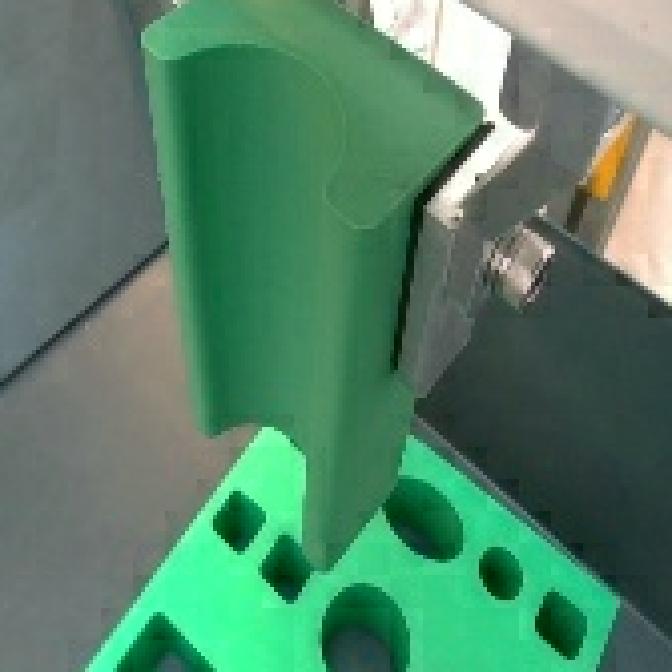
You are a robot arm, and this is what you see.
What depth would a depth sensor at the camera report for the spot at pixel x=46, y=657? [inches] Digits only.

15.0

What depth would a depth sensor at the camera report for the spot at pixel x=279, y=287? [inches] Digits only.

6.1

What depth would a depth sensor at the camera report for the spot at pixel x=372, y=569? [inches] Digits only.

14.9

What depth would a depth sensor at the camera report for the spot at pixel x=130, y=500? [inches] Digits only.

17.4

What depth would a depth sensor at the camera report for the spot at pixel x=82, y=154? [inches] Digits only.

20.8

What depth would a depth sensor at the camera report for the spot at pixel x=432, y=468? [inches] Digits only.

16.4

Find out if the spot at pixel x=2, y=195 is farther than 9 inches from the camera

Yes.

